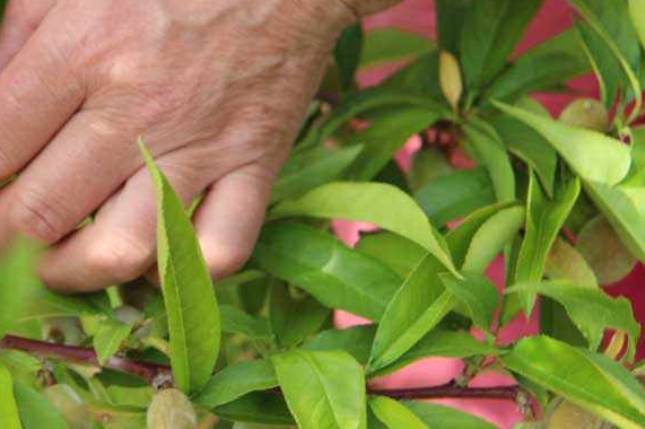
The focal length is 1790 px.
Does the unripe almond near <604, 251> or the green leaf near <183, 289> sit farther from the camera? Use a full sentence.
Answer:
From the camera's viewpoint, the farther of the unripe almond near <604, 251> and the green leaf near <183, 289> is the unripe almond.
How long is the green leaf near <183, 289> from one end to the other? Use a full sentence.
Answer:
Based on the photo, the length of the green leaf near <183, 289> is estimated at 7.2 cm.
